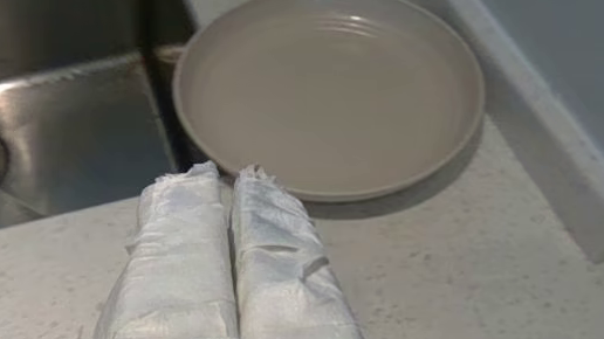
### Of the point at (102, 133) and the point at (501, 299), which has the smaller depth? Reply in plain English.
The point at (102, 133) and the point at (501, 299) differ in depth, and the closer of them is the point at (501, 299).

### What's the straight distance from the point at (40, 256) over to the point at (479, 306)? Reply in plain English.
Going straight from the point at (40, 256) to the point at (479, 306) covers 0.261 m.

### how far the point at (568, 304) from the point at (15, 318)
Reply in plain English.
distance from the point at (568, 304) to the point at (15, 318) is roughly 0.314 m

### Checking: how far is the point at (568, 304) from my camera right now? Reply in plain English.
From where the picture was taken, the point at (568, 304) is about 0.449 m away.

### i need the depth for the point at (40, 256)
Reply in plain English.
The distance between the lens and the point at (40, 256) is 0.450 m.

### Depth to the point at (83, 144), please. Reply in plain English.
The range from the camera to the point at (83, 144) is 0.789 m.

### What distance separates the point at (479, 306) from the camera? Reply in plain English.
The picture puts the point at (479, 306) at a depth of 0.445 m.

